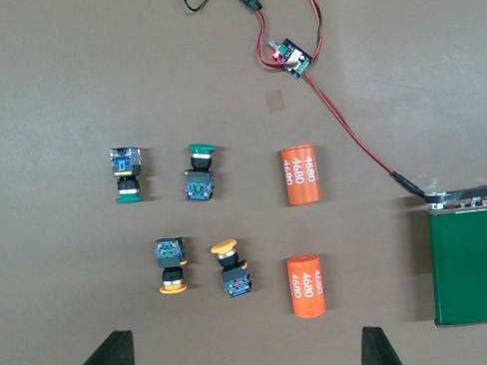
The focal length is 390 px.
Operator: How wide does the orange cylinder at (301,180) measure? (Unit: centimetres) Leave out the unit.
Robot: 4.2
Operator: Could you tell me how long the orange cylinder at (301,180) is in the real world? (Unit: centimetres) Leave out the unit.
Robot: 7.9
Operator: How far is the orange cylinder at (301,180) away from the small circuit board at (287,53)? (Unit: centimetres) Leave out the unit.
Robot: 18.0
Operator: Checking: how far is the orange cylinder at (301,180) from my camera right now? (Unit: centimetres) Leave out the unit.
Robot: 53.0
